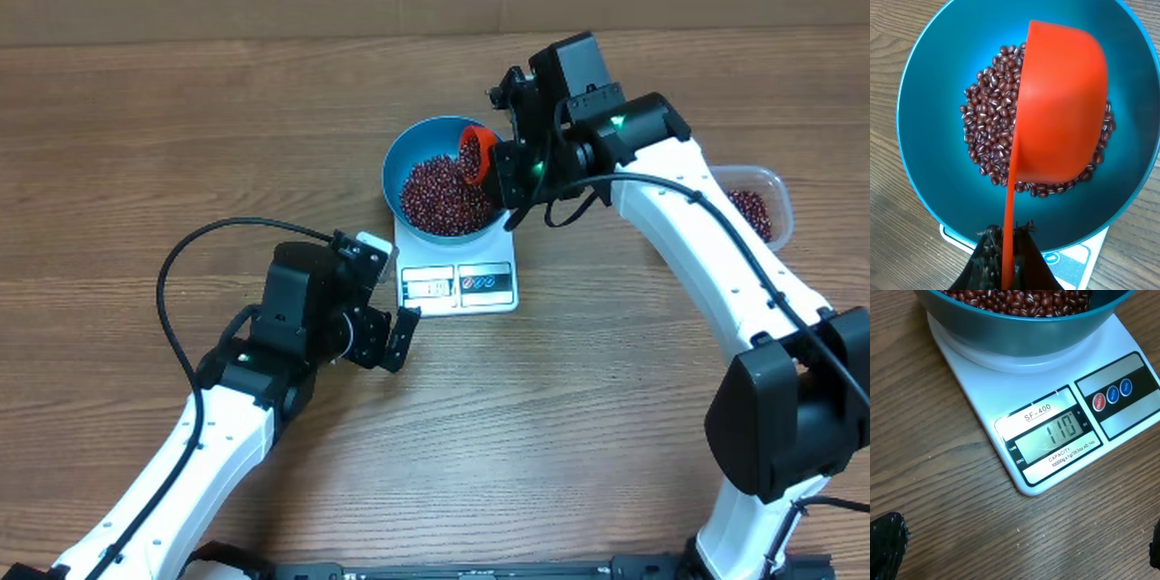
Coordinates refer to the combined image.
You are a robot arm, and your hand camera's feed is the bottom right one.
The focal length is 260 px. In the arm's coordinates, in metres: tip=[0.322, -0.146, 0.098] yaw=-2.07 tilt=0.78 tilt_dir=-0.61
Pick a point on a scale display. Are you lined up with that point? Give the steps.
Scale display: pixel (1053, 434)
Going straight down, the gripper lands at: (1017, 525)
Error right in the image ~ 0.024 m
Error up in the image ~ 0.067 m
Image right, in the arm's axes = (cos(yaw), sin(yaw)) = (cos(-2.07), sin(-2.07)) = (-0.479, -0.878)
Image up, in the arm's axes = (-sin(yaw), cos(yaw)) = (0.878, -0.479)
Move = error right * image right + error up * image up = 0.024 * (-0.479, -0.878) + 0.067 * (0.878, -0.479) = (0.047, -0.053) m
New position = tip + move = (0.322, -0.146) + (0.047, -0.053) = (0.369, -0.199) m
Length of the move = sqrt(0.047**2 + (-0.053)**2) = 0.071 m
Lined up (within 0.02 m)? 0.071 >= 0.02, so no
